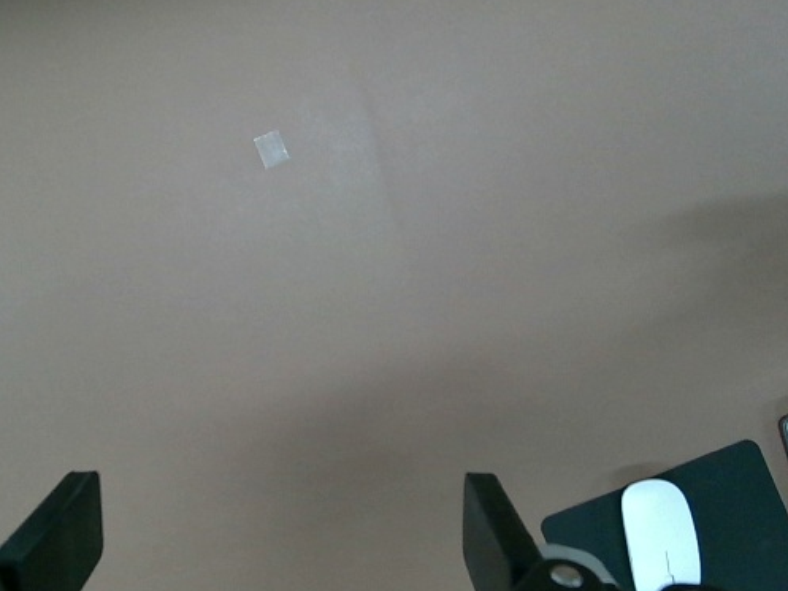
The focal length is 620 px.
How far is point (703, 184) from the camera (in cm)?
54.2
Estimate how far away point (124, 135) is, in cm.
57.4
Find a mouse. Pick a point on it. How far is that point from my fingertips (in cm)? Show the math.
Where the fingertips would meet: pixel (283, 488), depth ≈ 16.4 cm
Mouse: pixel (660, 533), depth ≈ 53.6 cm
Forward = object depth − fingertip depth = 53.6 − 16.4 = 37.2 cm
Right of the fingertips ≈ 30.8 cm
Down from the fingertips ≈ 18.2 cm
Total distance = √(forward² + right² + down²) = √(37.2² + 30.8² + 18.2²) = 51.6 cm
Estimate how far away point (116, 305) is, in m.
0.58
